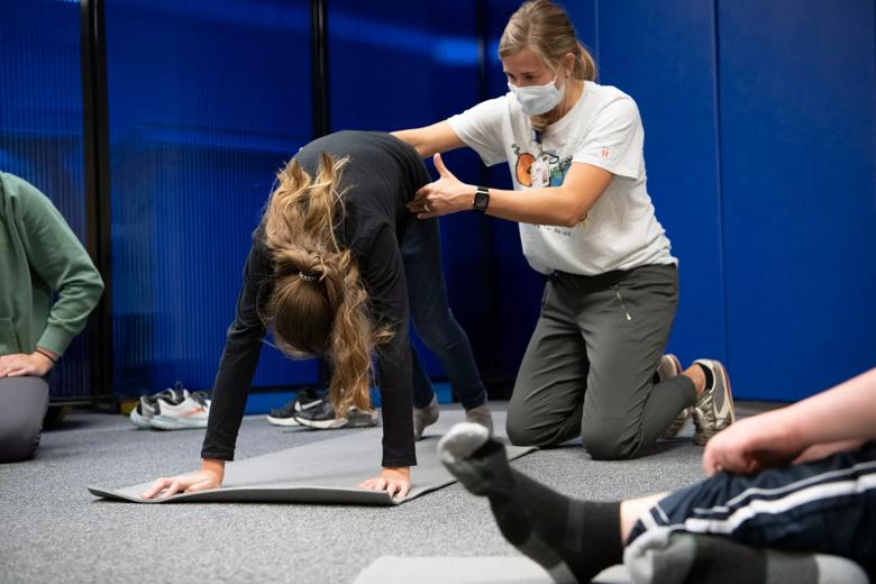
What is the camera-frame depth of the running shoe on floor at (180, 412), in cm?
325.8
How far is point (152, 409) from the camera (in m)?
3.248
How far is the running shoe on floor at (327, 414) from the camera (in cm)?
309.6
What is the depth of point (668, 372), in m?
2.439
